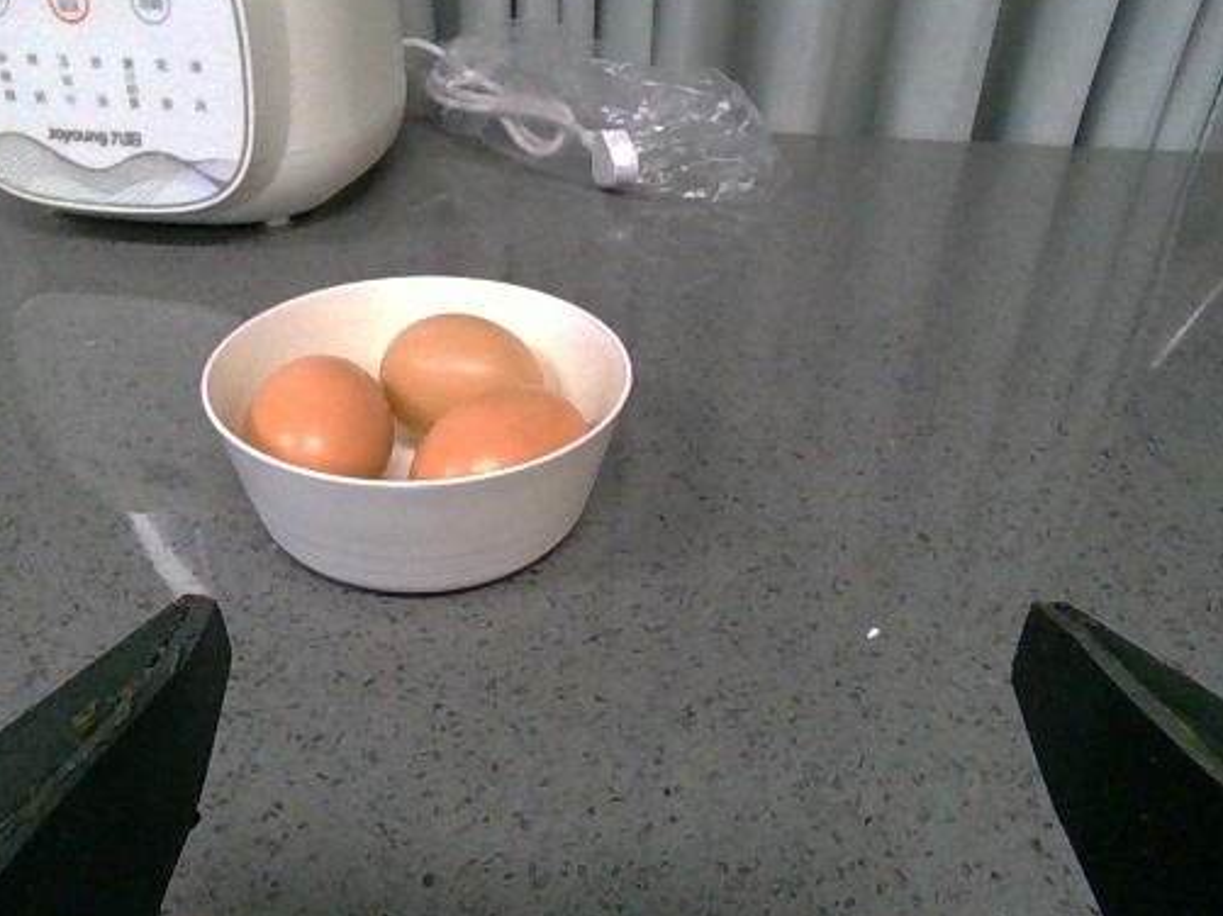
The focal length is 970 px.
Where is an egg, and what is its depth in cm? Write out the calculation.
Location: (320, 415)
Opposite edges: (257, 393), (393, 432)
Apparent span = sqrt((393 - 257)^2 + (432 - 393)^2) = 141 px
True span: about 3.9 cm
Depth = focal length * true span / apparent span = 970 * 3.9 / 141 = 26.8 cm
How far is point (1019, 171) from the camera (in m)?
0.599
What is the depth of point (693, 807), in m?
0.204
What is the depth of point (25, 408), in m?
0.339
